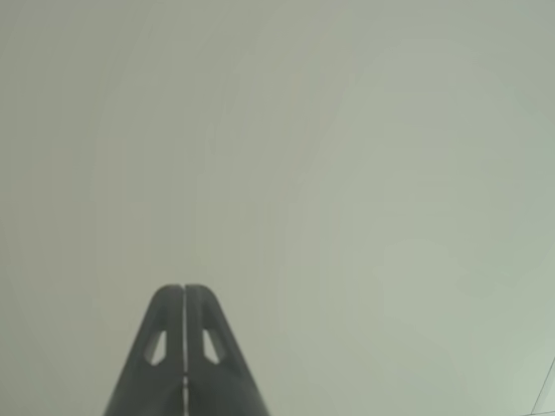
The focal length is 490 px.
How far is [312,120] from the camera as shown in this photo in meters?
0.673

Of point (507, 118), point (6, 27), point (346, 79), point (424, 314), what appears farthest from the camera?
point (424, 314)

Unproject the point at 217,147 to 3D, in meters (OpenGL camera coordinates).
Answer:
(-0.079, 0.079, -0.653)

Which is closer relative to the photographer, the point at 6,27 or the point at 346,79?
the point at 6,27

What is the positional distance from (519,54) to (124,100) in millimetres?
510

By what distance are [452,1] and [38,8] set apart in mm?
488

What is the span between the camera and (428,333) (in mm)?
890

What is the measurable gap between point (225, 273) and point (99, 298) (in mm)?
196

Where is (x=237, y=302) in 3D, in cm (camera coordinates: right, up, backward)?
(-6.1, -15.0, -76.5)

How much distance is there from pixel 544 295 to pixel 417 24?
21.17 inches

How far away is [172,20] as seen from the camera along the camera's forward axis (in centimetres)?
57.8

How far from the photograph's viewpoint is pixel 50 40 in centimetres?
54.9

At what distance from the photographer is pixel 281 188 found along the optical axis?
2.304 ft

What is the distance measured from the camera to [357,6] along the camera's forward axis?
628mm

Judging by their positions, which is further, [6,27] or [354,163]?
[354,163]

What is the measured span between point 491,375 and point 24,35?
96.2cm

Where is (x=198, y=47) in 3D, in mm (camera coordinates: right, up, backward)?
(-94, 190, -597)

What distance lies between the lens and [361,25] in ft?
2.098

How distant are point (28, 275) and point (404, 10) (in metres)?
0.604

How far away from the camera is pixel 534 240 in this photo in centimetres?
85.3

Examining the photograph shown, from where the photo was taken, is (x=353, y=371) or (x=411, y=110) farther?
(x=353, y=371)

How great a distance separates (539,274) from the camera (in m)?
0.888

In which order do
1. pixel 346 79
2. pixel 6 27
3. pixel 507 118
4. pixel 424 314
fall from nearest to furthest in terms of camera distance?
pixel 6 27
pixel 346 79
pixel 507 118
pixel 424 314
